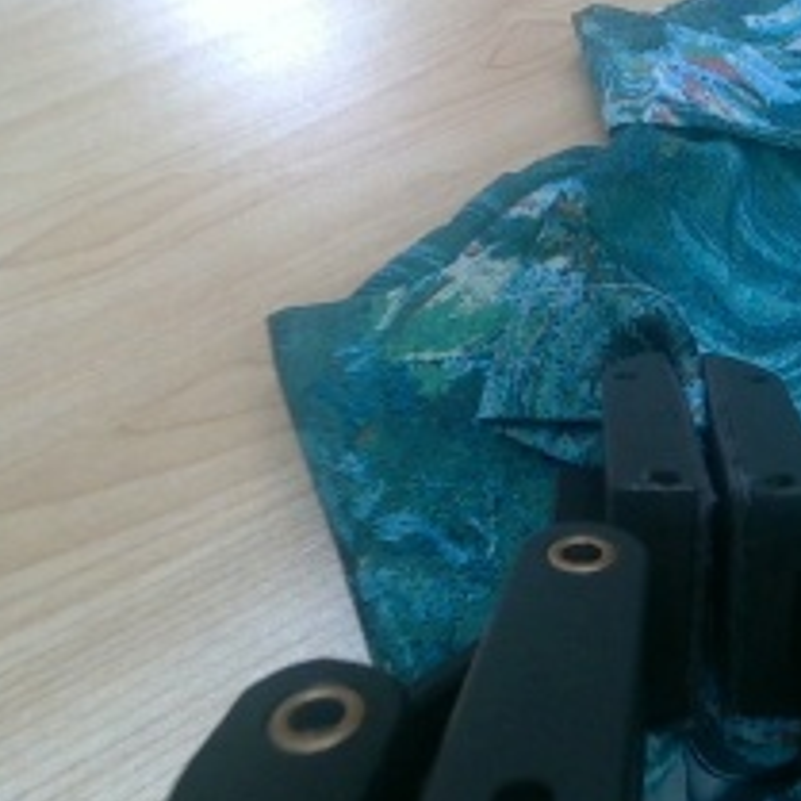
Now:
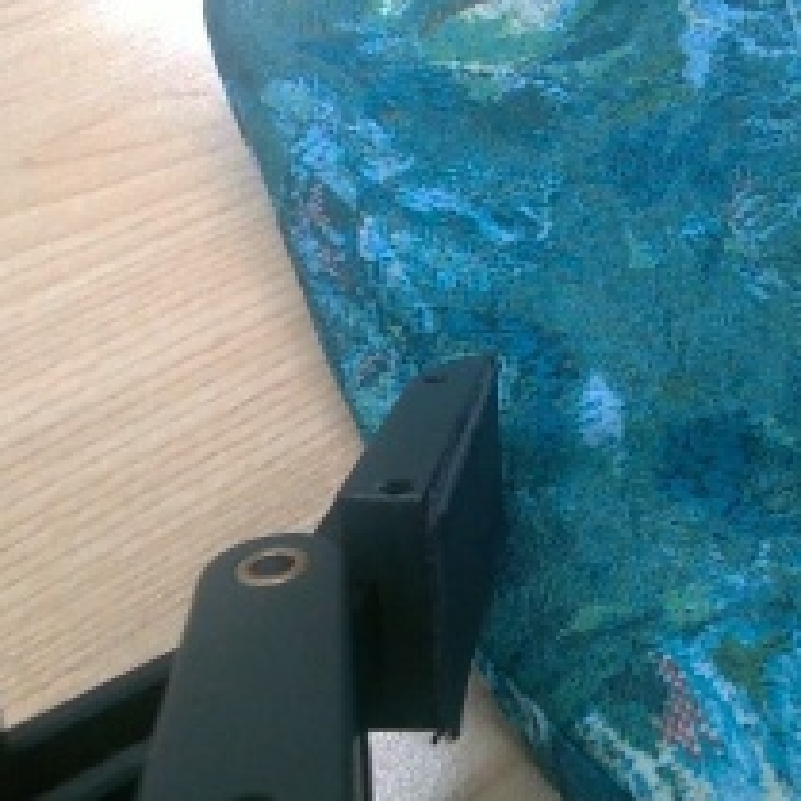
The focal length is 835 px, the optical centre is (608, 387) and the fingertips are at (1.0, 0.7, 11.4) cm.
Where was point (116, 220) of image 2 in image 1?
[209, 499]
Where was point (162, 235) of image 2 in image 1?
[250, 519]
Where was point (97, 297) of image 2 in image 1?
[198, 580]
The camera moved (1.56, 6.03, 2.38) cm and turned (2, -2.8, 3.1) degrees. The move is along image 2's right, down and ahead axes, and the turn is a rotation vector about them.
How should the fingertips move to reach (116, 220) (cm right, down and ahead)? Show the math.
Same point in image 1: (209, 499)
Lens distortion: small
Without the rotation = (209, 499) rotated by (-2, 2.8, -3.1) degrees = (263, 546)
Parallax in y = 546 - 220 = 326 px
Pixels from centre = 546 - 387 = 159 px
Depth = (focal length * move down - pixels from centre * move ahead) / parallax = (835 * 6.03 - 159 * 2.38) / 326 = (5035.05 - 378.42) / 326 = 4656.63 / 326 = 14.3 cm
Right of the camera = (x - centre x) * depth / focal length = (116 - 608) * 14.3 / 835 = -8.4 cm
Down from the camera = (y - centre y) * depth / focal length = (220 - 387) * 14.3 / 835 = -2.9 cm
Offset = (right, down, depth) - fingertips = (-8.4, -2.9, 14.3) - (1.0, 0.7, 11.4) = (-9.4, -3.6, 2.9) cm
Would closing now pinch that exact spot? no
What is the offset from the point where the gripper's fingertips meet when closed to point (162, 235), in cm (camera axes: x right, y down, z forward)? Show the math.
Same point in image 1: (250, 519)
Lens distortion: small
Without the rotation = (250, 519) rotated by (-2, 2.8, -3.1) degrees = (303, 564)
Parallax in y = 564 - 235 = 329 px
Pixels from centre = 564 - 387 = 177 px
Depth = (focal length * move down - pixels from centre * move ahead) / parallax = (835 * 6.03 - 177 * 2.38) / 329 = (5035.05 - 421.26) / 329 = 4613.79 / 329 = 14.0 cm
Right of the camera = (x - centre x) * depth / focal length = (162 - 608) * 14.0 / 835 = -7.5 cm
Down from the camera = (y - centre y) * depth / focal length = (235 - 387) * 14.0 / 835 = -2.5 cm
Offset = (right, down, depth) - fingertips = (-7.5, -2.5, 14.0) - (1.0, 0.7, 11.4) = (-8.5, -3.2, 2.6) cm
Would closing now pinch that exact spot? no
